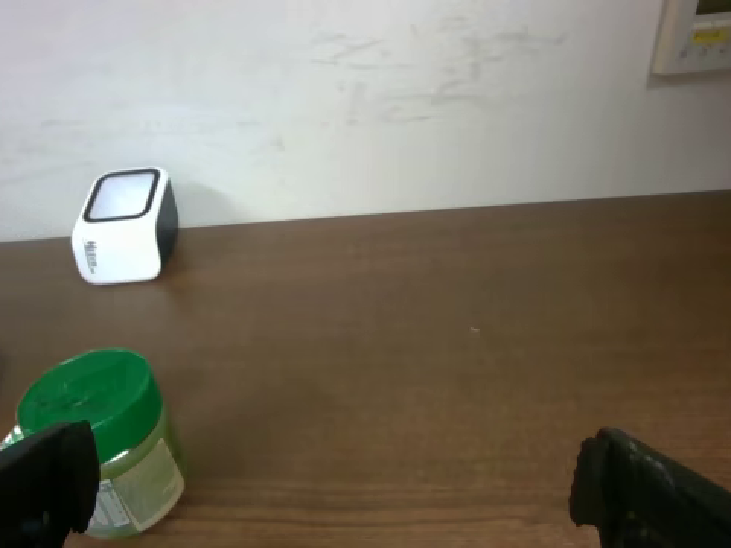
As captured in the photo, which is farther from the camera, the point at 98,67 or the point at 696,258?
the point at 98,67

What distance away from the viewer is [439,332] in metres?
0.412

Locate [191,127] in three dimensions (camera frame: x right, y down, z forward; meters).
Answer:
(-0.208, -0.175, 0.573)

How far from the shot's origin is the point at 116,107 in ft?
1.828

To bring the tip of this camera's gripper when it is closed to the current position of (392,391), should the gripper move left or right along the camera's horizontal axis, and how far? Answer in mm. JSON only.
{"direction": "right", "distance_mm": 26}

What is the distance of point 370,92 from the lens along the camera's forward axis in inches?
22.20

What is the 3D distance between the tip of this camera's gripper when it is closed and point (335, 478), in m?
0.216

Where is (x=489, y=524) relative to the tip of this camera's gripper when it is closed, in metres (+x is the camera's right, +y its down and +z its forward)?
(0.072, 0.097, 0.170)

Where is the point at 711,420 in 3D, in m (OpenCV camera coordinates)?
(0.214, 0.091, 0.320)

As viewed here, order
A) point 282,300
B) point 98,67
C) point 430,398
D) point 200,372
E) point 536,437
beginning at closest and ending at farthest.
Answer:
point 536,437
point 430,398
point 200,372
point 282,300
point 98,67

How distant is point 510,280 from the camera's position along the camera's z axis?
479mm

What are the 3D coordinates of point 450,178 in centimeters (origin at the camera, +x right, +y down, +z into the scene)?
(10.3, -11.8, 62.1)

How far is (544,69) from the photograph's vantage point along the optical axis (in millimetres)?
563

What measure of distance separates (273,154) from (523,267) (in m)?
0.316

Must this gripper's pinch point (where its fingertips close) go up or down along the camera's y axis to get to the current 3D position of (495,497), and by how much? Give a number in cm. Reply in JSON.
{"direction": "down", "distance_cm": 8.9}

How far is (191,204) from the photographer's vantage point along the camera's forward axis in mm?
621

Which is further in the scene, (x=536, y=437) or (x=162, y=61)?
(x=162, y=61)

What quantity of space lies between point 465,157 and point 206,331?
1.213 feet

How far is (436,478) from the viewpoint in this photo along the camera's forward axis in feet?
0.951

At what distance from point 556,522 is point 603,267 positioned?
0.293 meters

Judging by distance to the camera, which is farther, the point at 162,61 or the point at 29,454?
the point at 162,61

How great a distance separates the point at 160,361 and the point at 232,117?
0.310 meters

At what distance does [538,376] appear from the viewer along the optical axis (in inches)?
14.24

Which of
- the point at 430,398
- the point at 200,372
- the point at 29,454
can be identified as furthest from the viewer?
the point at 200,372

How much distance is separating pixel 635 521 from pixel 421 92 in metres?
0.543

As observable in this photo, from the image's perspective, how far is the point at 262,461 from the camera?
1.000 ft

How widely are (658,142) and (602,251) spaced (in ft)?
0.643
